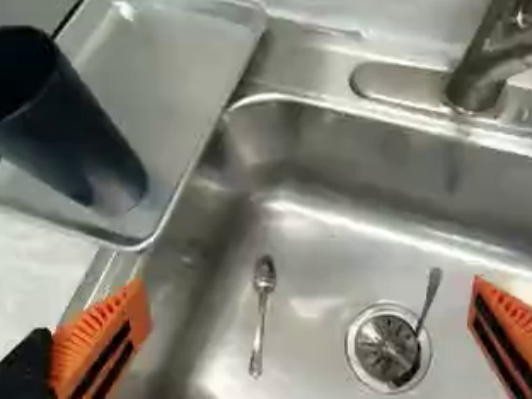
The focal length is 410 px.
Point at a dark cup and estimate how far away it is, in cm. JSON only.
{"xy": [7, 87], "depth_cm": 31.5}
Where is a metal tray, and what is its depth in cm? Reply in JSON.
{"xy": [162, 53], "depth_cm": 49.9}
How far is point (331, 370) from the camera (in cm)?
54.1
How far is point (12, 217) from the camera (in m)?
0.41
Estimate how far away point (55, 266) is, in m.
0.39
